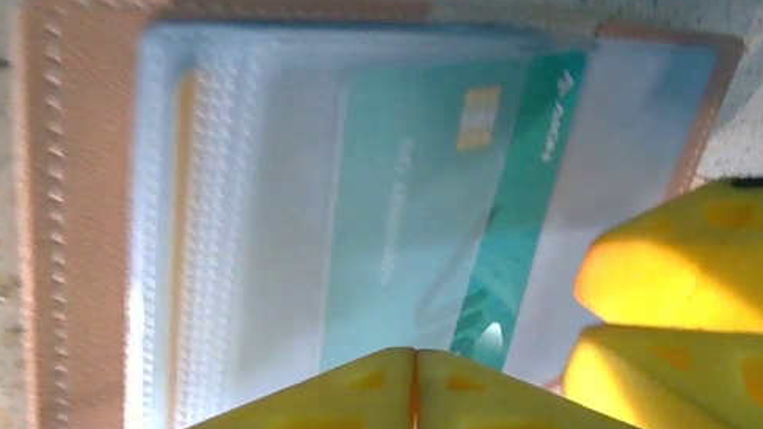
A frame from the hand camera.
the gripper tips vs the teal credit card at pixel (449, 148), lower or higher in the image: lower
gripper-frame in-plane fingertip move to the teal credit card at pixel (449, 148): 0.6 cm to the right, then 2.7 cm up
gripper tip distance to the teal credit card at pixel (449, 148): 3.8 cm
